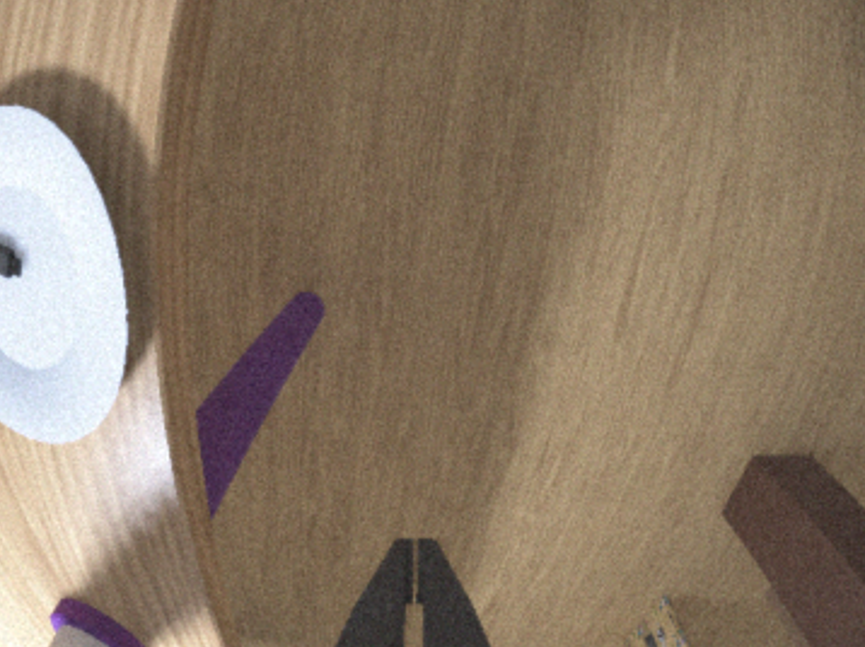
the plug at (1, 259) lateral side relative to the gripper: left
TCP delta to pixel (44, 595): left by 12.4 inches, then down by 7.2 inches, then forward by 1.7 inches
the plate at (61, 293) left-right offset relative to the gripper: left by 5.8 inches
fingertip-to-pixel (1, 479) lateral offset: left by 10.6 inches
